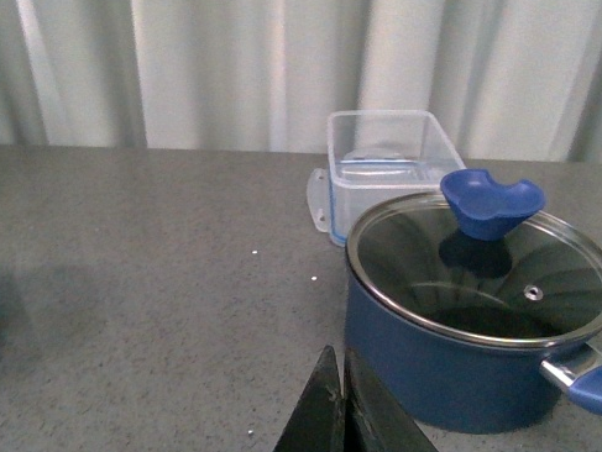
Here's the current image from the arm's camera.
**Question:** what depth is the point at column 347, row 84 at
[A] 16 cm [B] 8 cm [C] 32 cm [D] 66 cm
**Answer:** [D] 66 cm

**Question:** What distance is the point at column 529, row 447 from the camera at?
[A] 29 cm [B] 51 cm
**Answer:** [A] 29 cm

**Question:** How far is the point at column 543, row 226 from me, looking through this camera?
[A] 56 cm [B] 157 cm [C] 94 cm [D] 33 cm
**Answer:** [D] 33 cm

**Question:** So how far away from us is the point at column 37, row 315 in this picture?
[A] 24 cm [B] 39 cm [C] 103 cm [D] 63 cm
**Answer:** [B] 39 cm

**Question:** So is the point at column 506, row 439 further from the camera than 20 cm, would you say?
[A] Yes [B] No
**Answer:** [A] Yes

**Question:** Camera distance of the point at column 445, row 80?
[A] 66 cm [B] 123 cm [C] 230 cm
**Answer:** [A] 66 cm

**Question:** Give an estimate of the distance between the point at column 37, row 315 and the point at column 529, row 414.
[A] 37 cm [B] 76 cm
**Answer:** [A] 37 cm

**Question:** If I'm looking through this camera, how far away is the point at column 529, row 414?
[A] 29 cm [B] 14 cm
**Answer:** [A] 29 cm

